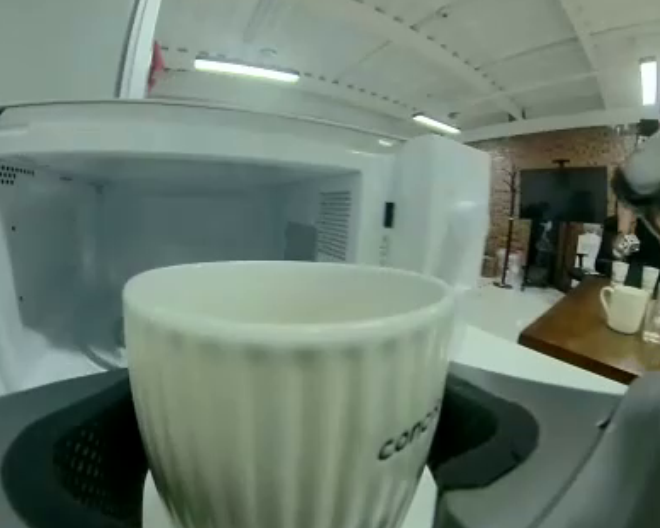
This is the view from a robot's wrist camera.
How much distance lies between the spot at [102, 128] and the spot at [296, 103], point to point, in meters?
around 4.21 m

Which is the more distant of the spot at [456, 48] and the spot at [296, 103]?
the spot at [296, 103]

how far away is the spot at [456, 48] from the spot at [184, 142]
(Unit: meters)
around 3.61 m

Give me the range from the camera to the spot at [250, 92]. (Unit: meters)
around 3.12 m

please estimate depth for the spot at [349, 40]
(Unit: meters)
around 2.30 m

